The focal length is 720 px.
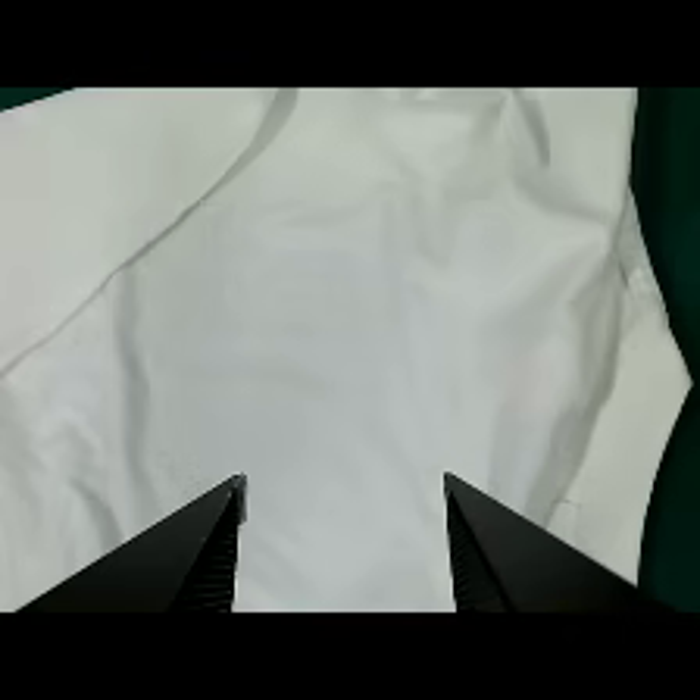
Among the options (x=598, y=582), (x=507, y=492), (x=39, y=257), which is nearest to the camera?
(x=598, y=582)

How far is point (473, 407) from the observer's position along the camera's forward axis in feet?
1.09

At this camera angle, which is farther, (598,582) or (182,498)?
(182,498)

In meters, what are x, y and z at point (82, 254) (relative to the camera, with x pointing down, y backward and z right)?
(-0.083, -0.444, -0.137)

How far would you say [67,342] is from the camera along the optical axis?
0.45 meters

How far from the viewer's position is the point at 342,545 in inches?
14.18

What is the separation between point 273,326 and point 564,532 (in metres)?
0.17

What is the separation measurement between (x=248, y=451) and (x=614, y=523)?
0.18 metres

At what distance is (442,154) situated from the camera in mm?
348

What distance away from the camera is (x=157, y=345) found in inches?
16.39

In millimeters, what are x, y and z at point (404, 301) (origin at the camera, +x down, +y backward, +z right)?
(-43, -349, 49)

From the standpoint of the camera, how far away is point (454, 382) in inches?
13.28

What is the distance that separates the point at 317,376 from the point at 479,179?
124mm

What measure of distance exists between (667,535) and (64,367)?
1.130 feet

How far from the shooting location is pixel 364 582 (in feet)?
1.17

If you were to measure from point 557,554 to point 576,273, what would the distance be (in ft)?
0.74

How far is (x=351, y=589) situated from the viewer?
1.178 feet

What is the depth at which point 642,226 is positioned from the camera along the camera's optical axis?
0.31m

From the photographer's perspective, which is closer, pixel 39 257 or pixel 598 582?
pixel 598 582

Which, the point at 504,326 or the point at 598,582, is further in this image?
the point at 504,326

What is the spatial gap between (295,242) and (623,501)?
202 mm

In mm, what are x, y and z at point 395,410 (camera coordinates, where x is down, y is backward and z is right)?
(11, -350, 45)

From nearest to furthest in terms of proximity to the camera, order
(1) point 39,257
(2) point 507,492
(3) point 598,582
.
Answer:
1. (3) point 598,582
2. (2) point 507,492
3. (1) point 39,257
